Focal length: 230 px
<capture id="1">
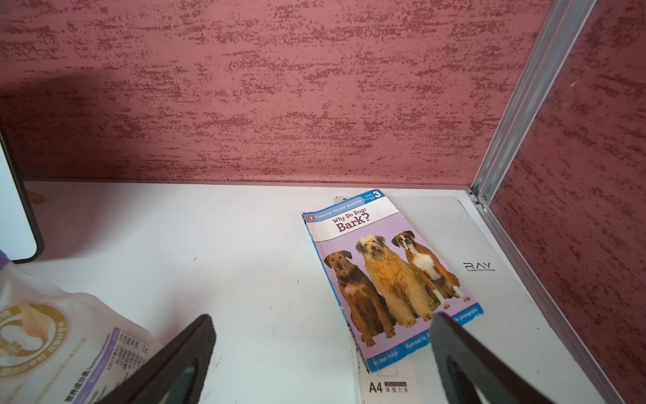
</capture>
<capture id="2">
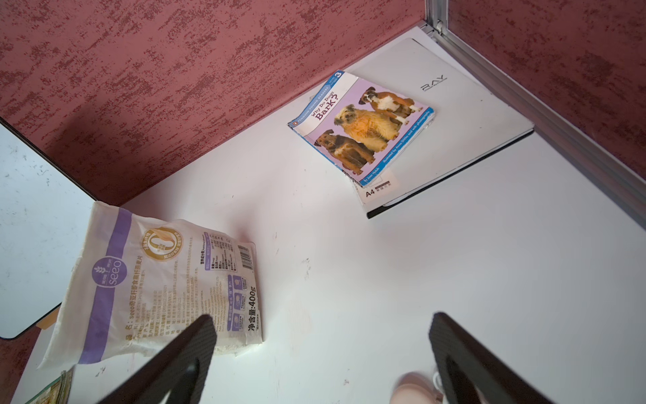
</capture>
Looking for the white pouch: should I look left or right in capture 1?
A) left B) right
A) left

